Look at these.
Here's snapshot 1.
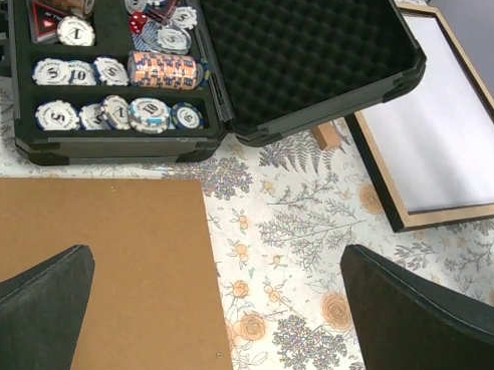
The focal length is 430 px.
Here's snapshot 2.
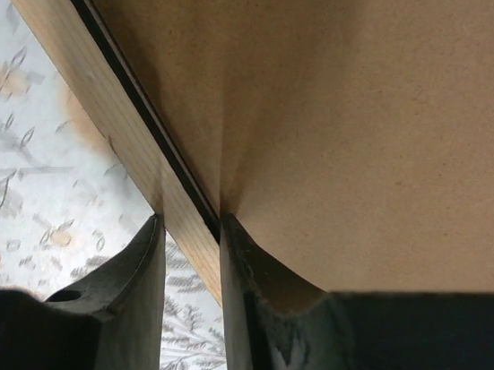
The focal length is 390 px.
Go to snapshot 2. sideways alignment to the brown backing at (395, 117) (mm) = 67 to the right
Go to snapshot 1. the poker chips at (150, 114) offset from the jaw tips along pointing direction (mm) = 259
